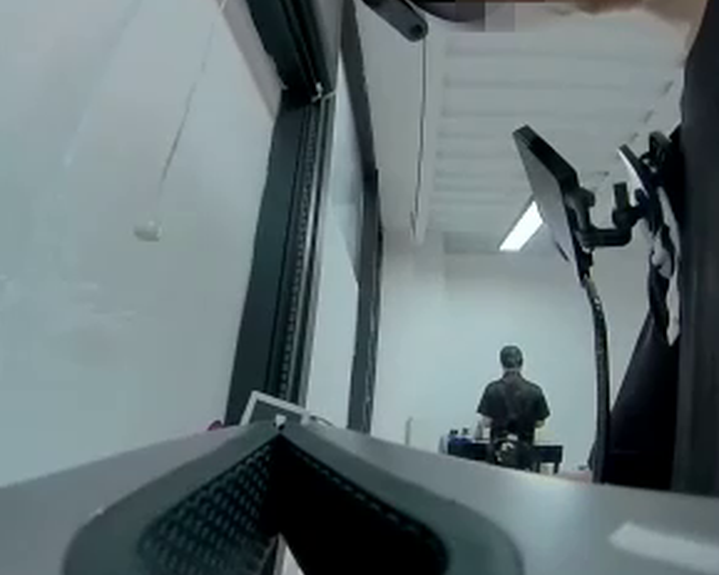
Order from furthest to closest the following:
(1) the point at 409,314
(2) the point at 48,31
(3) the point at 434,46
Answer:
(1) the point at 409,314
(3) the point at 434,46
(2) the point at 48,31

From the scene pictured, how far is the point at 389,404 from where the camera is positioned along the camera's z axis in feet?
10.730

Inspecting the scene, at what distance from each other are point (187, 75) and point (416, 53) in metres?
1.652

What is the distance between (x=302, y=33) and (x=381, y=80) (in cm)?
143.9

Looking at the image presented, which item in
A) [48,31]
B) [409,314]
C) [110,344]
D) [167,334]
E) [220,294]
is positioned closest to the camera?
[48,31]

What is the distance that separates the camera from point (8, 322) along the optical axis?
0.181 meters

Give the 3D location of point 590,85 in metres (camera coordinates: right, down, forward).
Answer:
(1.426, -1.144, 1.960)

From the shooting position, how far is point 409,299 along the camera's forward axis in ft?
11.510

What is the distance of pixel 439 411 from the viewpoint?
3364 mm

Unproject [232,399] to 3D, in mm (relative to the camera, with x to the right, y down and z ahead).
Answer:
(-180, 167, 519)

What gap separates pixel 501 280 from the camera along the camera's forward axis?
148.33 inches

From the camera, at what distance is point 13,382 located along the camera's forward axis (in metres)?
0.185

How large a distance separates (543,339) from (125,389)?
13.181ft

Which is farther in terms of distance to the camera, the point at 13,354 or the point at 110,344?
the point at 110,344

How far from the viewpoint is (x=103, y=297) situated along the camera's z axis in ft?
0.892

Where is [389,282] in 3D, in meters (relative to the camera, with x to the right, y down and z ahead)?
(0.277, -0.044, 3.503)

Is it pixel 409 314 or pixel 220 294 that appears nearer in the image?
pixel 220 294

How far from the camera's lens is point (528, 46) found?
1740 millimetres

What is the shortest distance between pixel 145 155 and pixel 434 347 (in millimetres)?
3349

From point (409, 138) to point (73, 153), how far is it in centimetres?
226.1

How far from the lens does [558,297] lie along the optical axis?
3847 millimetres

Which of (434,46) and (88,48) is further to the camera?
(434,46)

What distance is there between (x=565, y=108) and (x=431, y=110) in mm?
906
